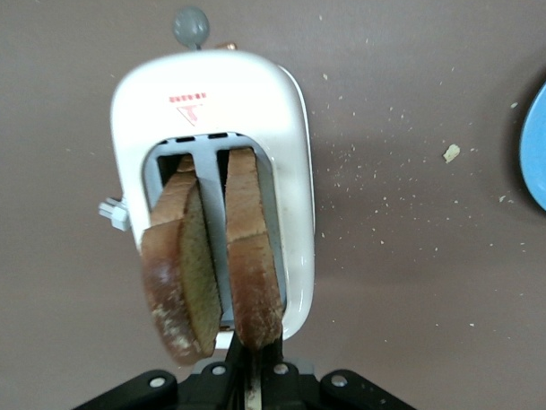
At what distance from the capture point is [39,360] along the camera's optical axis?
51.0 centimetres

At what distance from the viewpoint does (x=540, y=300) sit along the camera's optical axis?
16.40 inches

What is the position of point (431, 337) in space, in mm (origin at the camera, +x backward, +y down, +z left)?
(-445, 174, -208)

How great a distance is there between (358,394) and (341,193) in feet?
1.011

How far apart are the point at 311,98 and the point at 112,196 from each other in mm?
259

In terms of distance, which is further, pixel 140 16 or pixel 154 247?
pixel 140 16

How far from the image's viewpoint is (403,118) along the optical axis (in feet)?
1.199

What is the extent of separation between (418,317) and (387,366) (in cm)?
8.7

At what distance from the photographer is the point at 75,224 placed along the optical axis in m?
0.434

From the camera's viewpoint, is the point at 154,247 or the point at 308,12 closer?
the point at 154,247

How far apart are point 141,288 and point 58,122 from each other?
8.75 inches

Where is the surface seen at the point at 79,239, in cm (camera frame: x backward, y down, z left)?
(-44.0, 4.4, 24.5)

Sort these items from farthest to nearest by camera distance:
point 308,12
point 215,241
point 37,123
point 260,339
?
point 37,123
point 308,12
point 215,241
point 260,339

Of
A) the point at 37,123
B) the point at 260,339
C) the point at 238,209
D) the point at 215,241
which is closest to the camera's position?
the point at 260,339

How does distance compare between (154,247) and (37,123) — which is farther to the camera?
(37,123)

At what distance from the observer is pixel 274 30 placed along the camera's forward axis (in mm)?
350

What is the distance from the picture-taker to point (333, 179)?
392 mm

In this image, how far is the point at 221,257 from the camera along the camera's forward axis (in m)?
0.253

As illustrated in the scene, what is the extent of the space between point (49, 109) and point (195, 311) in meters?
0.330

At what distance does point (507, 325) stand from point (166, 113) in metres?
0.472

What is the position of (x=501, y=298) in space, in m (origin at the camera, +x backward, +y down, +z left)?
(-0.420, 0.116, -0.284)

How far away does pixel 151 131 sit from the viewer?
0.737 ft

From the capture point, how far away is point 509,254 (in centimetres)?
40.1
